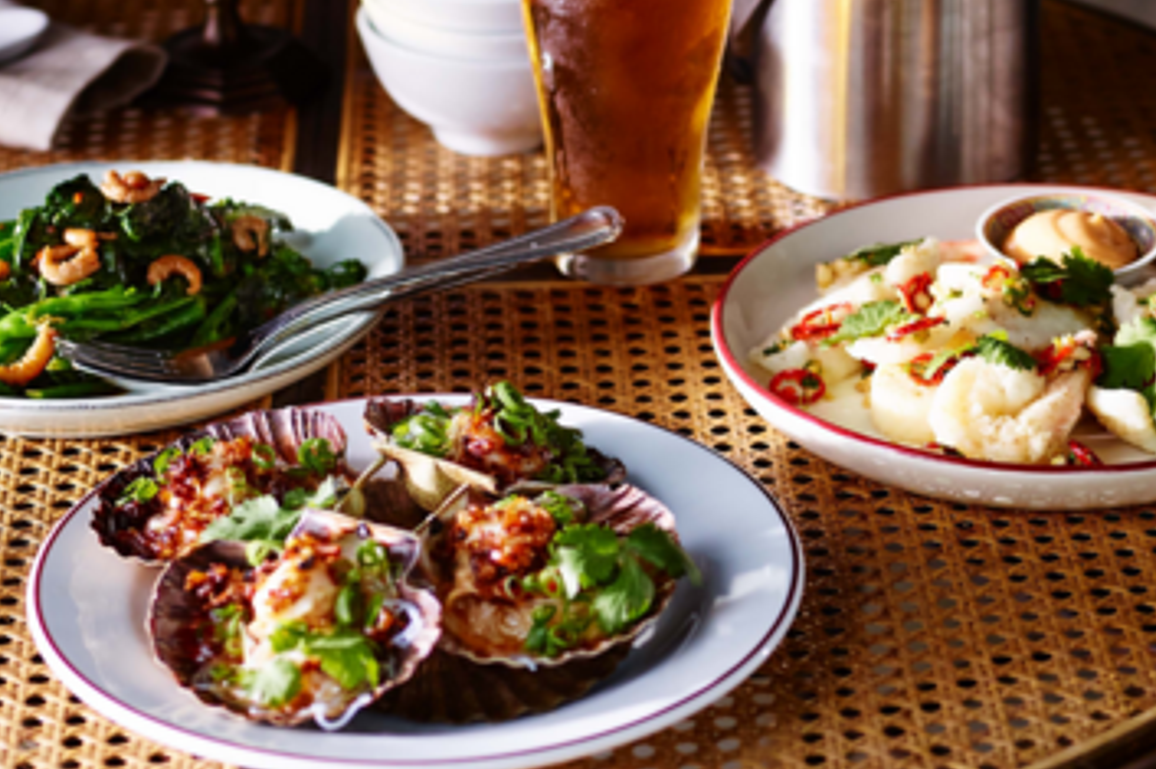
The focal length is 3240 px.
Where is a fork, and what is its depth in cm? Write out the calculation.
Position in the image: (338, 305)
Endpoints: (83, 371), (620, 220)
Apparent span = sqrt((620 - 83)^2 + (371 - 220)^2) = 558 px
Real span: about 21.4 cm
Distance = focal length * real span / apparent span = 3240 * 21.4 / 558 = 124.3 cm
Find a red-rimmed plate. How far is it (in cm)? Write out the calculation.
Position in the image: (397, 747)
Endpoints: (63, 682), (803, 590)
Apparent span = sqrt((803 - 63)^2 + (682 - 590)^2) = 746 px
Real span: about 24.5 cm
Distance = focal length * real span / apparent span = 3240 * 24.5 / 746 = 106.4 cm
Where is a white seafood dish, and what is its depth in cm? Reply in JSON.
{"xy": [1023, 358], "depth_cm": 118.0}
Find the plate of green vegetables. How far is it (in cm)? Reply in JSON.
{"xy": [83, 279], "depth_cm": 124.2}
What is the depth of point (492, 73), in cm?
142.8
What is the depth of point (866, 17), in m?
1.40
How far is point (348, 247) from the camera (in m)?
1.33
